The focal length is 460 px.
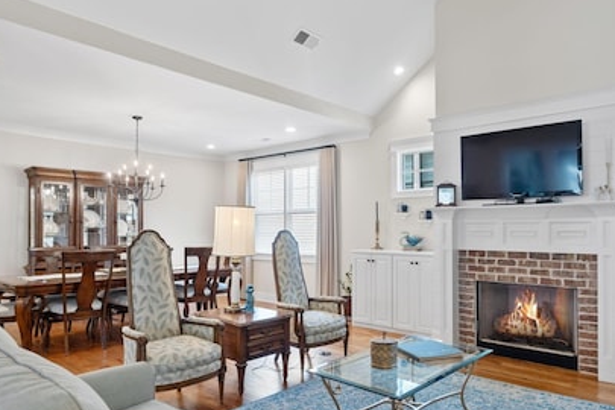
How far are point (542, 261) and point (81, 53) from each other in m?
4.33

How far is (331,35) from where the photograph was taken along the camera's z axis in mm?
4759

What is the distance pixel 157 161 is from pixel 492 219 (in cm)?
545

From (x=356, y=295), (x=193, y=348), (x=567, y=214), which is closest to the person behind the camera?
(x=193, y=348)

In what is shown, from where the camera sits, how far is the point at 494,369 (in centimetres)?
397

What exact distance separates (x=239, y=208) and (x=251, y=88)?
5.97 ft

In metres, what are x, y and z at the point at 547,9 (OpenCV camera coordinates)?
(2.16, -1.75, 4.18)

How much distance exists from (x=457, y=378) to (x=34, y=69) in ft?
14.6

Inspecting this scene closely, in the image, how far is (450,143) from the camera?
4755 millimetres

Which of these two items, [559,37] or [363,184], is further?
[363,184]

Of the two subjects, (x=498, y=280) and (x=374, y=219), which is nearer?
(x=498, y=280)

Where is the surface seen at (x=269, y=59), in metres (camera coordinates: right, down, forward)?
(-0.38, -1.47, 4.80)

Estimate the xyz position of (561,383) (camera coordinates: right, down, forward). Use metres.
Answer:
(2.03, 1.43, 3.61)

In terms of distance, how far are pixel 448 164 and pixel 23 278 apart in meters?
4.53

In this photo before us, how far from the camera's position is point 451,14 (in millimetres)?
4793

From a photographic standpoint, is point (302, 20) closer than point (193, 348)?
No

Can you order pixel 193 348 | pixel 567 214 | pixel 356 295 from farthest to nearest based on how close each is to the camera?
pixel 356 295
pixel 567 214
pixel 193 348

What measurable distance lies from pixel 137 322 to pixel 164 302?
229 mm

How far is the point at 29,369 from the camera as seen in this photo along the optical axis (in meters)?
0.95

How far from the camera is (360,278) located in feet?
18.7

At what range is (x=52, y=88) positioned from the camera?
4.66 metres

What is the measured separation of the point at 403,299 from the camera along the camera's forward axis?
5.29 metres

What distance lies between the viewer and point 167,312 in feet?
11.0
